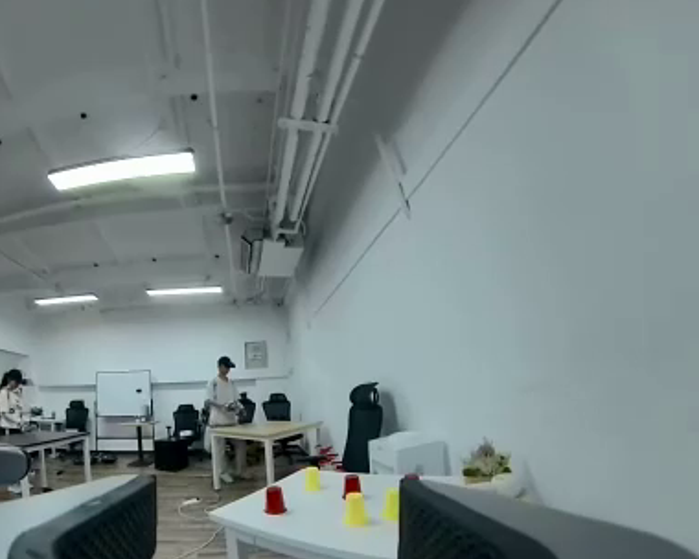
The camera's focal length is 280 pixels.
1. Does the red cup at <275, 501> lie beyond 200 cm of the camera? Answer yes or no.
No.
2. How far does the table at <304, 534> lie from the point of view of this shot in centimeters?
52 cm.
3. Not the pixel distance, the real one: how far is the yellow cup at <354, 506> from the spot at pixel <39, 267> in centimeters?
590 cm.
4. what is distance between the table at <304, 534> and the person at <221, 396>
Give it in centimeters.
303 cm.
